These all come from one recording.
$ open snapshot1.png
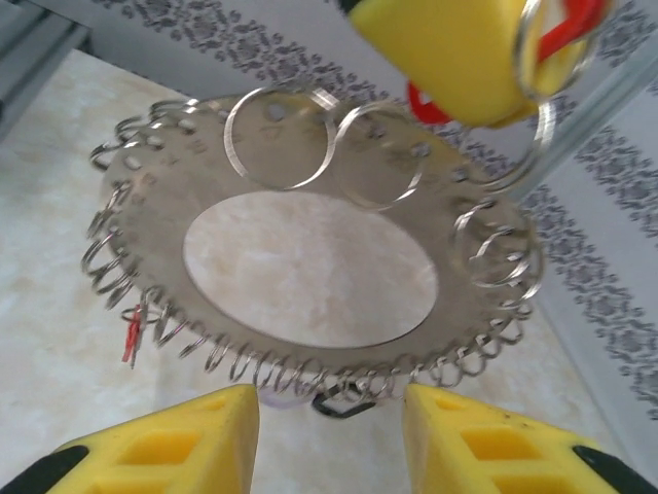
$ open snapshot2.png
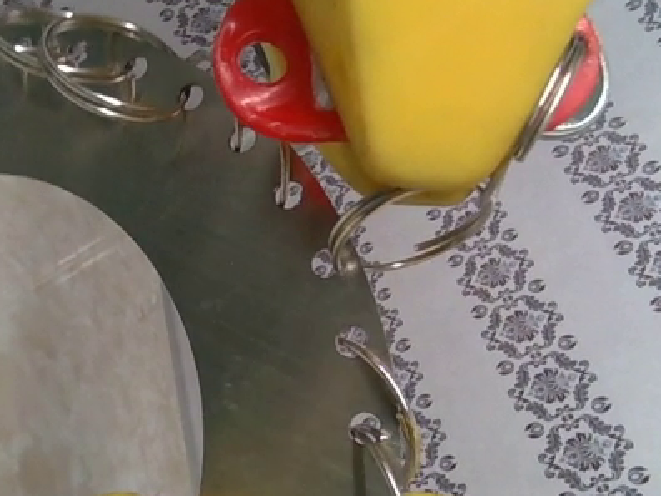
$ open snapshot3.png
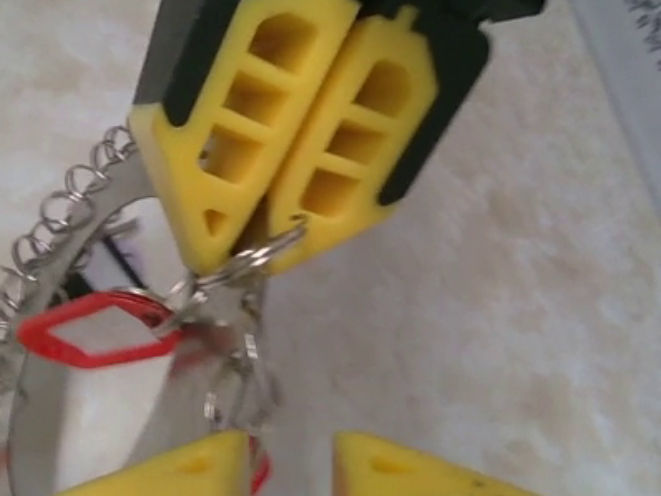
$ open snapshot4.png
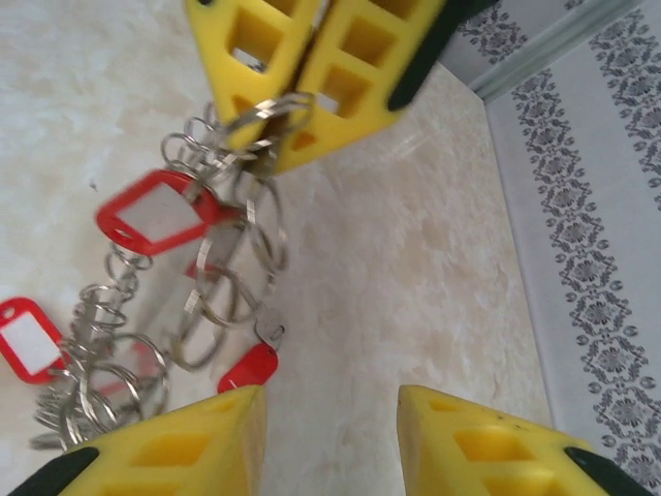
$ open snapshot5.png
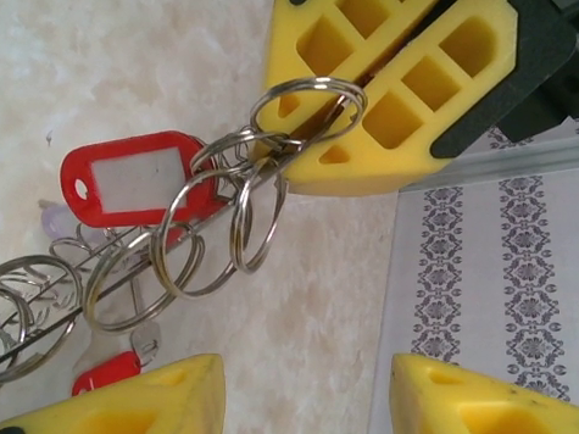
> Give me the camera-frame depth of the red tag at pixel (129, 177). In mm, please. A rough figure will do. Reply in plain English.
Estimated at 119 millimetres.
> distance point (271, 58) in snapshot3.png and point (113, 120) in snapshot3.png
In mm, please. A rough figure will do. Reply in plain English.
Approximately 206 millimetres.
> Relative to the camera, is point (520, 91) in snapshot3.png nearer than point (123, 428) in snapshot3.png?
No.
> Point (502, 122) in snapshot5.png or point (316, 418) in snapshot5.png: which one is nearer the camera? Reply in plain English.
Point (502, 122) in snapshot5.png sits closer.
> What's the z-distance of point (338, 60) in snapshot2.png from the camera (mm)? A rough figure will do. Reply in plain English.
Approximately 71 millimetres.
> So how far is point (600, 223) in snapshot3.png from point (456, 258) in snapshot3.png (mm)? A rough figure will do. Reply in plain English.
The distance is about 179 millimetres.
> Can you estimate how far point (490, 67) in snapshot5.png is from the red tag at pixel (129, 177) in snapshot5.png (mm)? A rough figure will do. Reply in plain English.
That's roughly 88 millimetres.
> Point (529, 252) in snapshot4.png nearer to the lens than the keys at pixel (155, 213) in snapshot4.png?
No.
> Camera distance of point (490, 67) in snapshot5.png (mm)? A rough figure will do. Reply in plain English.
100 millimetres or so.
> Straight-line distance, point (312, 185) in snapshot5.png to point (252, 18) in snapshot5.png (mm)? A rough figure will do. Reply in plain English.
They're about 438 millimetres apart.
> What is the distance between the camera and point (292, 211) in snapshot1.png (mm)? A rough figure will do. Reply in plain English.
The camera is 471 millimetres from point (292, 211) in snapshot1.png.
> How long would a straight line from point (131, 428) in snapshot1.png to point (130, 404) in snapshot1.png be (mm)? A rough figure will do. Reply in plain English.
216 millimetres or so.
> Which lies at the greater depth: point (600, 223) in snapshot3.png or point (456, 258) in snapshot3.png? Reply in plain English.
Looks like point (600, 223) in snapshot3.png.
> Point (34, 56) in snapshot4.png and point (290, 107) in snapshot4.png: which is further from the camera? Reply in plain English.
It would be point (34, 56) in snapshot4.png.
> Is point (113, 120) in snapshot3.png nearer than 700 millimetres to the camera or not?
Yes.
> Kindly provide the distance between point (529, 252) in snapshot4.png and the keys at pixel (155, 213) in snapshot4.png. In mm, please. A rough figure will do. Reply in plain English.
613 millimetres
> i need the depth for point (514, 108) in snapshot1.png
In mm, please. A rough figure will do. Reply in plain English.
Close to 83 millimetres.
